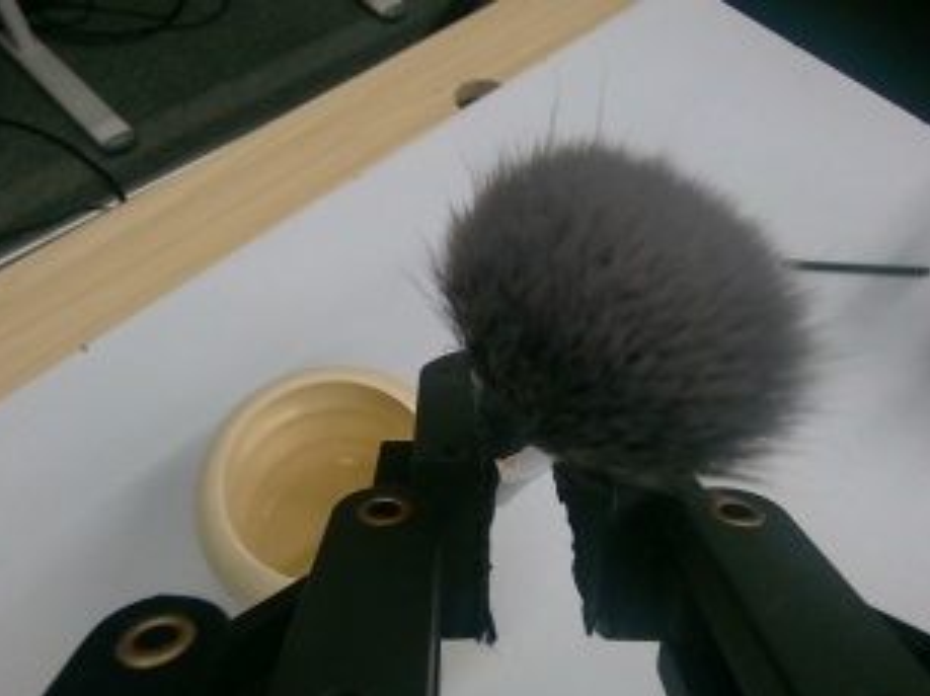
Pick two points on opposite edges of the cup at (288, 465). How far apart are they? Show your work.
Real size ≈ 9.1 cm
Edges: (210, 568), (362, 371)
Apparent size = √((362 - 210)² + (568 - 371)²) = 249 px
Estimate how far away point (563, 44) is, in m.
0.57
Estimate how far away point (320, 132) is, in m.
0.49
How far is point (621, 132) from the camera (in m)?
0.49
